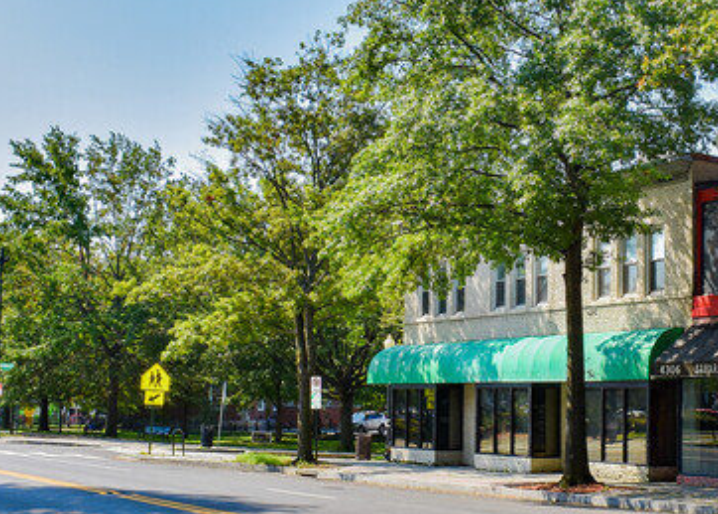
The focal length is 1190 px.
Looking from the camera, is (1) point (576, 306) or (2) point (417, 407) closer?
(1) point (576, 306)

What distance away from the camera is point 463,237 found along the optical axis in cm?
2680

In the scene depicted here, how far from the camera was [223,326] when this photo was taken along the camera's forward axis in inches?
1450

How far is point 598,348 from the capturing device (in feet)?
96.2

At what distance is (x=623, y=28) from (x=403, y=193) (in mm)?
5889

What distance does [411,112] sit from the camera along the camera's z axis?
25.7 meters

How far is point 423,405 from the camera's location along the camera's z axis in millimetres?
38293

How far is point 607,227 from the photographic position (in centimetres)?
2588

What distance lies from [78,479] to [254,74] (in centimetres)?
1344

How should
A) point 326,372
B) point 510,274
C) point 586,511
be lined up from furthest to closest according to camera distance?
point 326,372 → point 510,274 → point 586,511

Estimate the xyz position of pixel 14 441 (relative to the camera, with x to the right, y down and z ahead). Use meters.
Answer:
(-17.06, 9.25, 62.99)

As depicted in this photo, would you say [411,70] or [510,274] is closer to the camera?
[411,70]

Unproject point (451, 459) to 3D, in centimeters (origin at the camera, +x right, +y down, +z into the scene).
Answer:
(288, 626, 3691)

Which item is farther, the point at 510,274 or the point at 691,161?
the point at 510,274

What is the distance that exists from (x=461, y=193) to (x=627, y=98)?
4.22m

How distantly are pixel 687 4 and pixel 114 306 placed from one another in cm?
4749

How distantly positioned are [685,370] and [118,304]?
4460cm

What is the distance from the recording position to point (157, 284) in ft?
130

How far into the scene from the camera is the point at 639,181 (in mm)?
24928

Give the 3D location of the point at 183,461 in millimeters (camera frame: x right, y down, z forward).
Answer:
(-5634, 6670, 40208)

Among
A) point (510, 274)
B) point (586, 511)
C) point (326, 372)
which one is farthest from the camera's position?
point (326, 372)

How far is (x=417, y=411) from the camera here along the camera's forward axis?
38.6 m

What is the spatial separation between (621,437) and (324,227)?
30.2 feet
